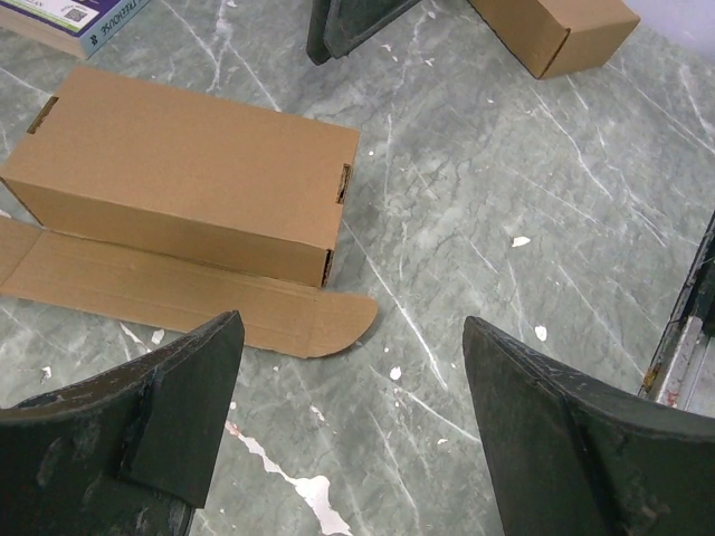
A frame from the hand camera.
the table near (503, 178) camera range: 0.351m
the paper box near (184, 156) camera range: 0.249m
point (22, 302) camera range: 0.250m
point (362, 83) camera range: 0.375m
point (581, 112) camera range: 0.405m
point (95, 257) camera range: 0.264m
farther one between point (288, 252) and point (675, 475): point (288, 252)
camera depth of point (566, 269): 0.321m
